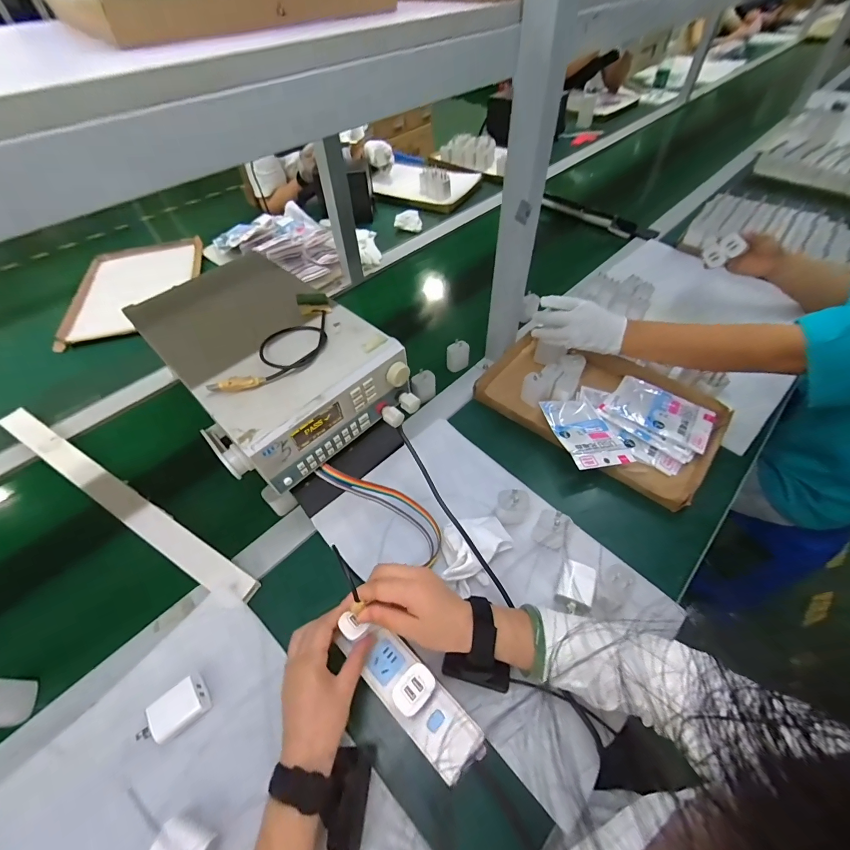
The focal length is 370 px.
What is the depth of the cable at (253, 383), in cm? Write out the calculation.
Edge pixels: (323, 293), (223, 393)
Physical span ≈ 17.2 cm
Apparent span = √((323 - 223)² + (393 - 293)²) = 141 px
Distance from the camera = focal length × physical span / apparent span = 370 × 17.2 / 141 = 45.1 cm
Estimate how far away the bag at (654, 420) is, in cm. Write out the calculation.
Edge pixels: (611, 393), (710, 437)
Physical span ≈ 17.7 cm
Apparent span = √((710 - 611)² + (437 - 393)²) = 108 px
Distance from the camera = focal length × physical span / apparent span = 370 × 17.7 / 108 = 60.6 cm
